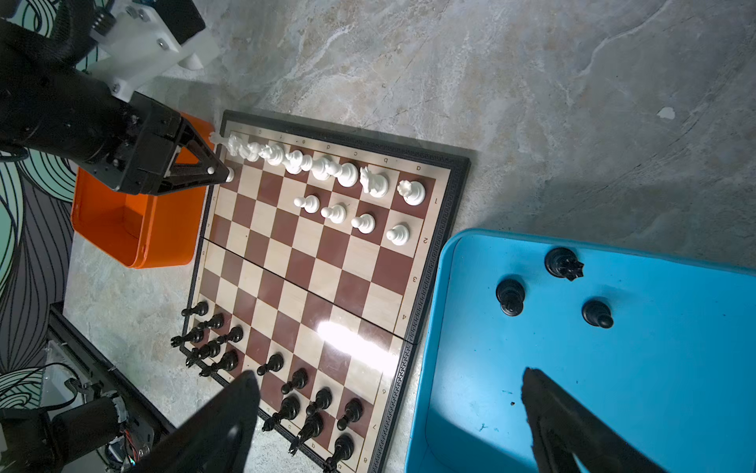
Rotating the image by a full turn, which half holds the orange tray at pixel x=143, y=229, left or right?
Left
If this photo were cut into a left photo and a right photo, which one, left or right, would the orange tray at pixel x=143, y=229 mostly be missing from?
Right
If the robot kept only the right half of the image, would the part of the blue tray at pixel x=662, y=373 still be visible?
Yes
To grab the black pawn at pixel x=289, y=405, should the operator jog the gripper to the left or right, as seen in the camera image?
Left
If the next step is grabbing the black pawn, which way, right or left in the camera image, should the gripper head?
Left
